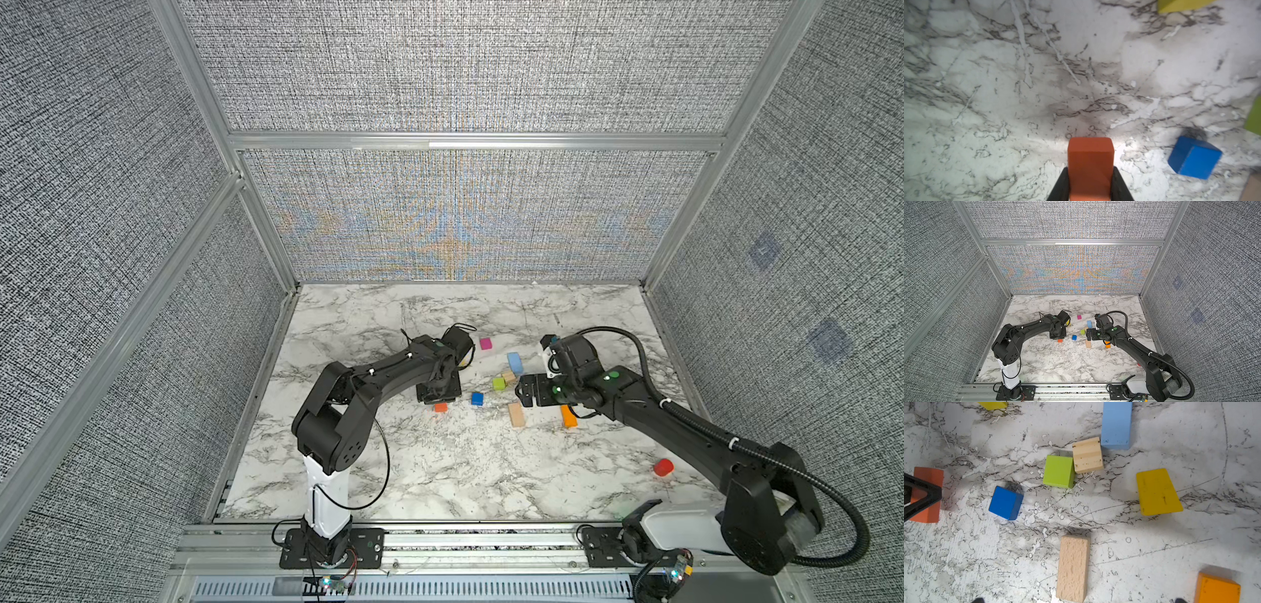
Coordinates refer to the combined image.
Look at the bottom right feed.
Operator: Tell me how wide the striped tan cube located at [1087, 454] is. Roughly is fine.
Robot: 0.03 m
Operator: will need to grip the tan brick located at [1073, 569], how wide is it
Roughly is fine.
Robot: 0.03 m
